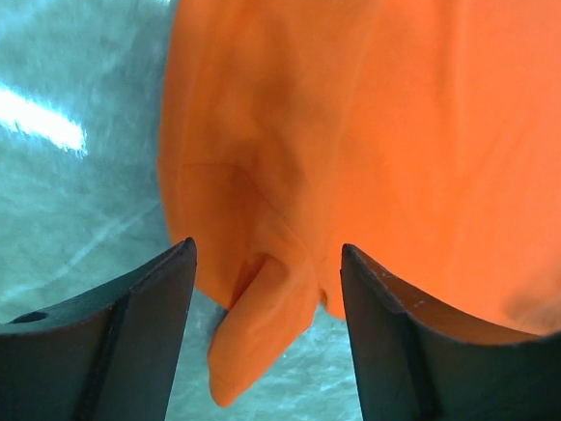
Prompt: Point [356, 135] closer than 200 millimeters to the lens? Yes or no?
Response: No

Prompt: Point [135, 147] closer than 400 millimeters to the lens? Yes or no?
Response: Yes

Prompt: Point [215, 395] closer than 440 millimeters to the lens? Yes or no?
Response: Yes

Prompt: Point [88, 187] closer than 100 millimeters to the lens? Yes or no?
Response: No

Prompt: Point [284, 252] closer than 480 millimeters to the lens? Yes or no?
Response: Yes

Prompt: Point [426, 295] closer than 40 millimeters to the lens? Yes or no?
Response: No

